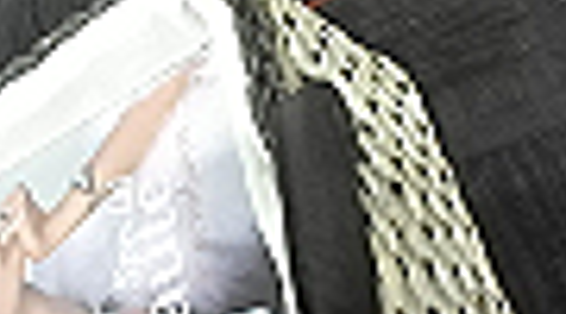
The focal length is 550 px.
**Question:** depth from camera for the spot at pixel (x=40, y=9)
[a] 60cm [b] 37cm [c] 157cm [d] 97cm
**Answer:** [d] 97cm

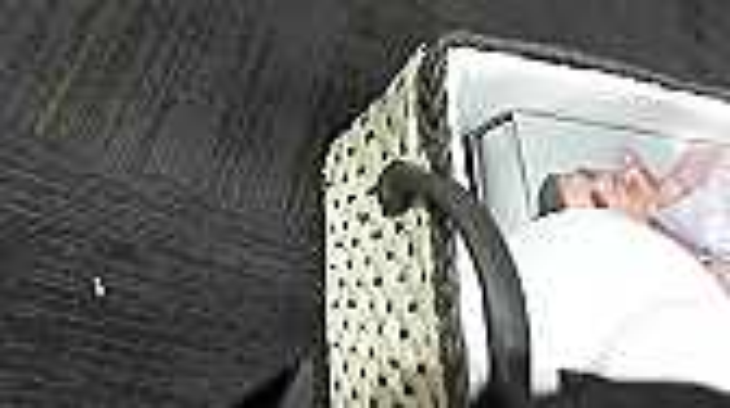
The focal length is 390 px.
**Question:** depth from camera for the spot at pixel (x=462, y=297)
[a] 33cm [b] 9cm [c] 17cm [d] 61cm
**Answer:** [c] 17cm

